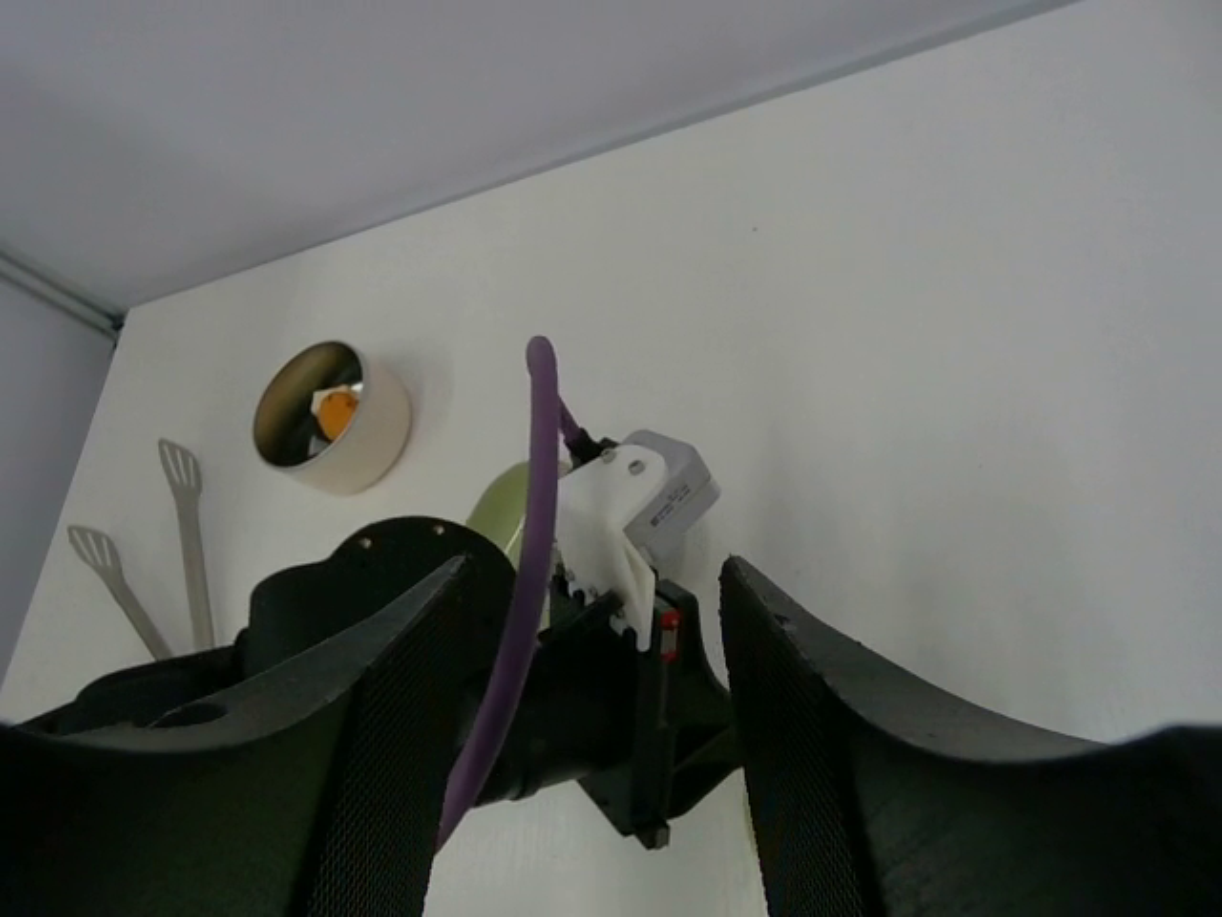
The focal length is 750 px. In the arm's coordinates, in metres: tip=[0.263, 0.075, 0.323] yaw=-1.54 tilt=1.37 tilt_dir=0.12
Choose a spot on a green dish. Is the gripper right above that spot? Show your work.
Green dish: at (493, 512)
Going straight down, the gripper lands at: (830, 745)
Error right in the image ≈ -0.206 m
Error up in the image ≈ 0.161 m
Image right, in the arm's axes = (cos(yaw), sin(yaw)) = (cos(-1.54), sin(-1.54)) = (0.031, -1.000)
Image up, in the arm's axes = (-sin(yaw), cos(yaw)) = (1.000, 0.031)
Move = error right * image right + error up * image up = -0.206 * (0.031, -1.000) + 0.161 * (1.000, 0.031) = (0.155, 0.211) m
Target = tip + move = (0.263, 0.075) + (0.155, 0.211) = (0.418, 0.286) m
Length of the move = sqrt(0.155^2 + 0.211^2) = 0.262 m
Lined up (within 0.02 m)? 0.262 >= 0.02, so no
